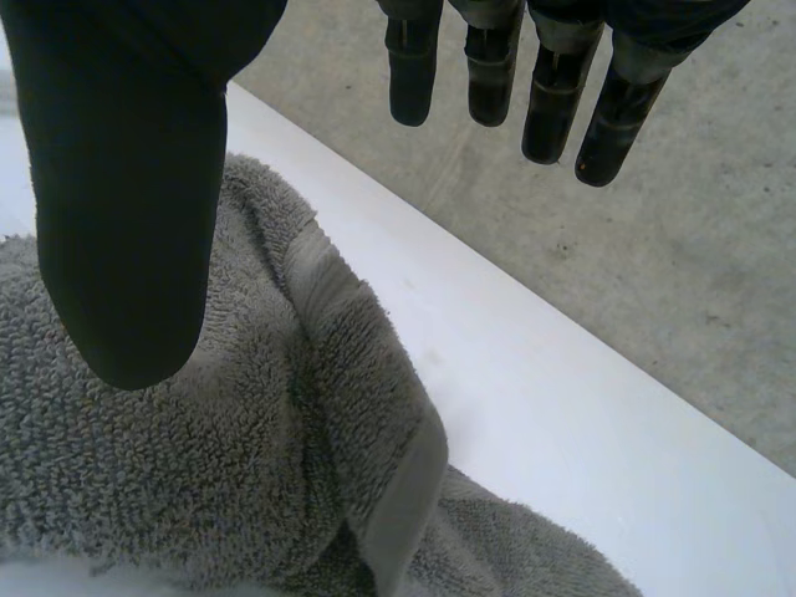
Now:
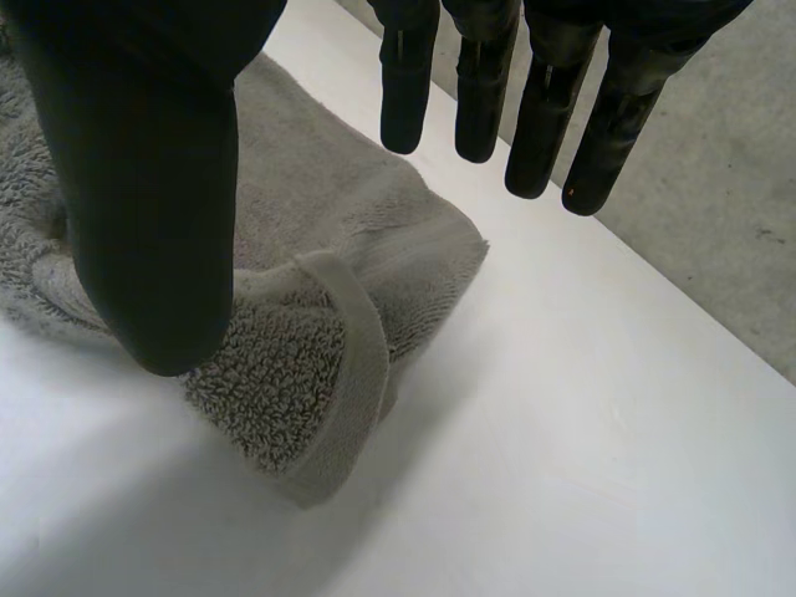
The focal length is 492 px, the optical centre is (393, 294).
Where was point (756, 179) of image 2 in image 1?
[697, 273]
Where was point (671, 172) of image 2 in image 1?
[623, 270]
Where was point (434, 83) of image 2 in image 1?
[403, 200]
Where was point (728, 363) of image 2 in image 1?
[703, 445]
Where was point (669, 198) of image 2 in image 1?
[626, 292]
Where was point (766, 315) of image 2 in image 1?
[727, 392]
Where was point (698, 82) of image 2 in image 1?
[635, 194]
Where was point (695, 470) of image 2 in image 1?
[698, 567]
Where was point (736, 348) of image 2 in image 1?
[707, 427]
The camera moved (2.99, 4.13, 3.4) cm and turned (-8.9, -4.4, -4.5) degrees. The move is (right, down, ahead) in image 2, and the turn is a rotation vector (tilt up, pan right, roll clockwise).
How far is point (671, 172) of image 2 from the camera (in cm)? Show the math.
In image 1: (623, 270)
Lens distortion: small
Corrected for the turn = (623, 270) rotated by (8.9, 4.4, 4.5) degrees = (680, 211)
Shift in y = 211 - 172 = 39 px
Pixels from centre = 211 - 294 = -83 px
Depth = (focal length * move down - pixels from centre * move ahead) / shift = (492 * 4.13 - (-83) * 3.4) / 39 = (2031.96 - (-282.2)) / 39 = 2314.16 / 39 = 59.3 cm
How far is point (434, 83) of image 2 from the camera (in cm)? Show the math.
In image 1: (403, 200)
Lens distortion: small
Corrected for the turn = (403, 200) rotated by (8.9, 4.4, 4.5) degrees = (453, 120)
Shift in y = 120 - 83 = 37 px
Pixels from centre = 120 - 294 = -174 px
Depth = (focal length * move down - pixels from centre * move ahead) / shift = (492 * 4.13 - (-174) * 3.4) / 37 = (2031.96 - (-591.6)) / 37 = 2623.56 / 37 = 70.9 cm
